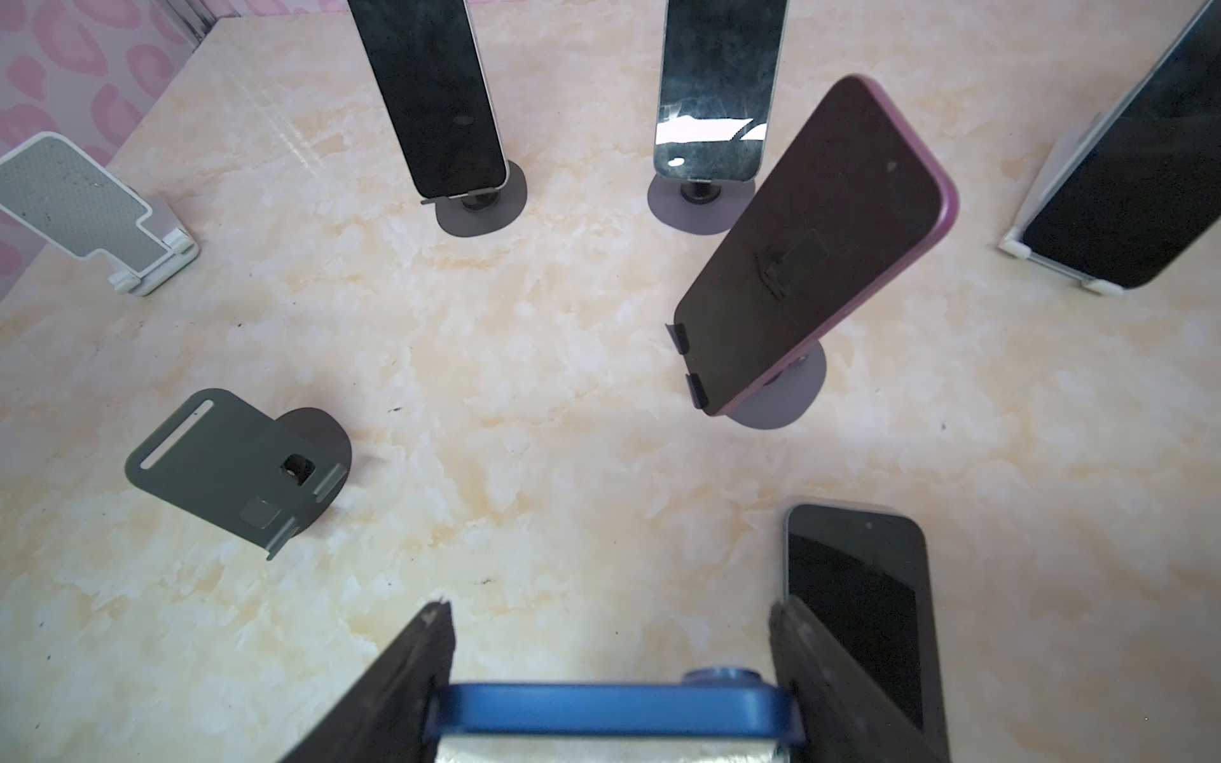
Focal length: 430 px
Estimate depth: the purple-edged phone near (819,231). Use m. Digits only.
0.170

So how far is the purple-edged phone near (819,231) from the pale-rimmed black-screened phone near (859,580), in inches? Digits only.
6.7

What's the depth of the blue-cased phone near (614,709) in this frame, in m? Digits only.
0.073

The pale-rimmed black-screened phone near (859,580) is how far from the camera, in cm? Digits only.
22.4

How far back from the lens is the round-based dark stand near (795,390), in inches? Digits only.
10.9

